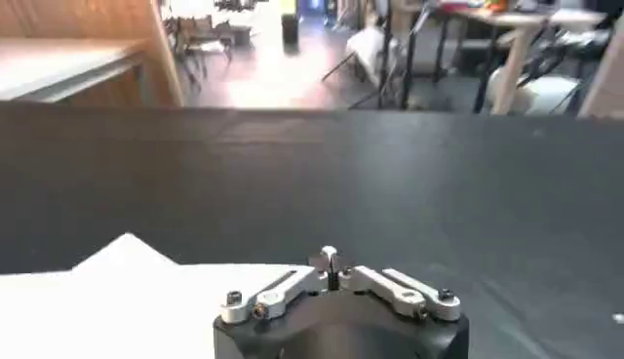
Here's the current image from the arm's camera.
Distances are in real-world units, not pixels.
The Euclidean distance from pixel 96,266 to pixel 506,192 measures 36.1 cm.
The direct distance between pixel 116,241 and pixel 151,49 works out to 95.0 cm.
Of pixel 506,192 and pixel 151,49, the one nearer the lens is pixel 506,192.
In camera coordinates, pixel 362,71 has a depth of 362.0 cm.
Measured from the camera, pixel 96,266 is 23.9 cm away.
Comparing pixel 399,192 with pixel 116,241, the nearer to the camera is pixel 116,241.
